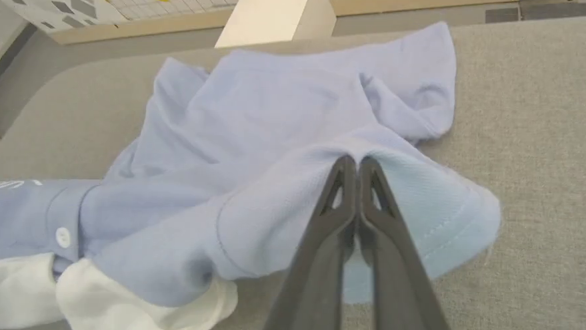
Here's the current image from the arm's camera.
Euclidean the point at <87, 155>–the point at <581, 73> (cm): 51.3
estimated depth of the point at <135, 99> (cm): 44.7
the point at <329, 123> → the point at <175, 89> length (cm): 19.3
